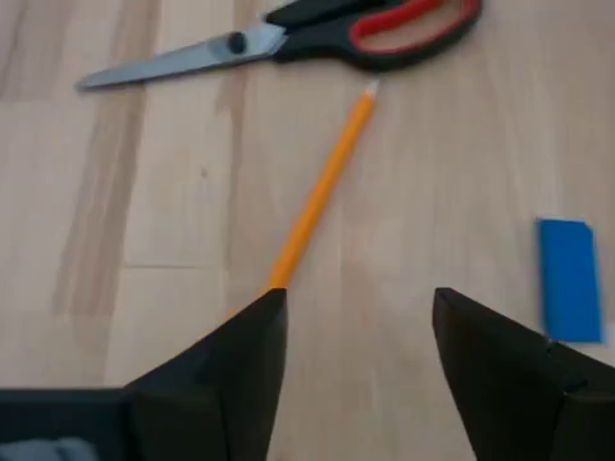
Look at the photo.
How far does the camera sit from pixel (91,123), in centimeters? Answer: 19.7
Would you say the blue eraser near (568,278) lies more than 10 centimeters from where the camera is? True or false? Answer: True.
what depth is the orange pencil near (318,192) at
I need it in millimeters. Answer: 177
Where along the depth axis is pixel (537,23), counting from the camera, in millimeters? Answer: 196
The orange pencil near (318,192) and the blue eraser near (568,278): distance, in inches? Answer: 4.2
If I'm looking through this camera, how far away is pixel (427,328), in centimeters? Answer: 16.3
